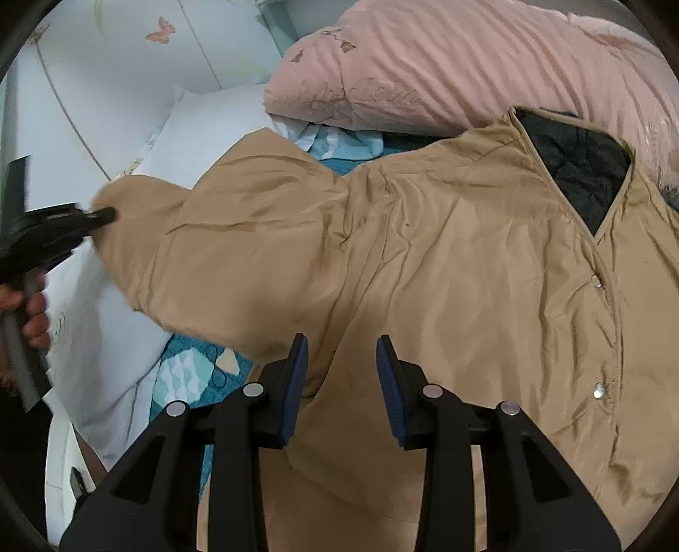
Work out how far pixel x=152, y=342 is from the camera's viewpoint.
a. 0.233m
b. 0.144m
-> a
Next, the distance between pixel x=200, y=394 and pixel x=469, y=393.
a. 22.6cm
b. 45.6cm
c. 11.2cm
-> a
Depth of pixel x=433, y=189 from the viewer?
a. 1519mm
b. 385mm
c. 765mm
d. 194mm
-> d
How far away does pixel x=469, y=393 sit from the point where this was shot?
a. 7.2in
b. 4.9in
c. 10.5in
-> b
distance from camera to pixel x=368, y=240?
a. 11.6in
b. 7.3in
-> b
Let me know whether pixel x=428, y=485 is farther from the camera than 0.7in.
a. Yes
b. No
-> a
